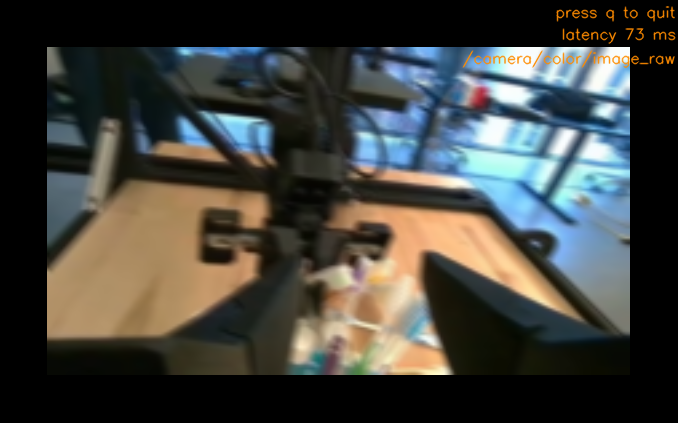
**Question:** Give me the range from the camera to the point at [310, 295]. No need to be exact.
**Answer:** 10 in

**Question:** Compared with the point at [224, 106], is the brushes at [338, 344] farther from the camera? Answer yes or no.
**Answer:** no

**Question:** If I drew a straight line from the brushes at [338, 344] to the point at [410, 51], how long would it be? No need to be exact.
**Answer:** 146 in

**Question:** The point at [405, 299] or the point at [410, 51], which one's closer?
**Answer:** the point at [405, 299]

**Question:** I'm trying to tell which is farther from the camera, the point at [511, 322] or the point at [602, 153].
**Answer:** the point at [602, 153]

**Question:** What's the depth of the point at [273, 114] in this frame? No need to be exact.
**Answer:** 13 in

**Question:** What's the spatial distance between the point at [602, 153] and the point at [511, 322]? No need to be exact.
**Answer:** 185 in

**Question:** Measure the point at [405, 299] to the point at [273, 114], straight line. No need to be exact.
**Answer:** 9 in

